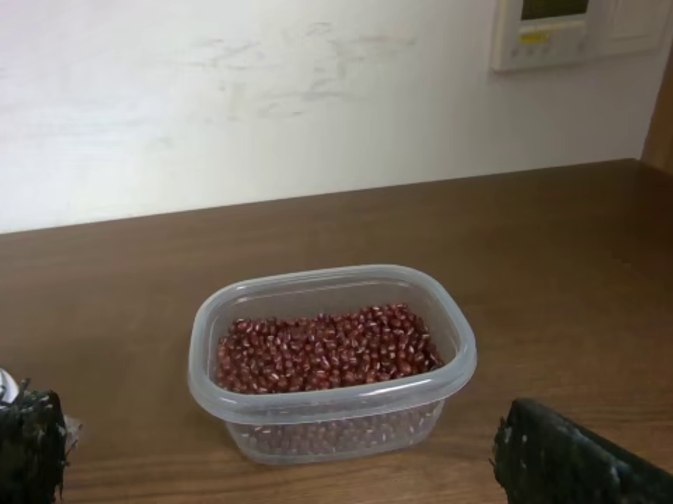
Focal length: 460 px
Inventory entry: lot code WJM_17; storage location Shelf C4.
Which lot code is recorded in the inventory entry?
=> The recorded lot code is WJM_17.
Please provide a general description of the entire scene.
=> An open, clear plastic container partly filled with small dark red beans stands on a brown wooden surface. Behind it is a white wall with some faint marks, and a pale device with a dark screen is mounted at the upper right. Dark gripper fingers are visible at the lower left and lower right edges.
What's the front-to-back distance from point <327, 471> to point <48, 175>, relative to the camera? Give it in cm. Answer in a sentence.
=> Point <48, 175> is 27.9 cm farther back.
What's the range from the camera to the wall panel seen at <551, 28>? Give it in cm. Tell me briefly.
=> Close to 58.4 cm.
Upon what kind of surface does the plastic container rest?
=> A brown wooden surface
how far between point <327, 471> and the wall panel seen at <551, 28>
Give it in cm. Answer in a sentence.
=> It's about 57.7 cm.
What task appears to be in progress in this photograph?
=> Possibly approaching an open container with a gripper
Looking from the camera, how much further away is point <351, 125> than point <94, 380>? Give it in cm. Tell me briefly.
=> Around 26.4 cm, I think.
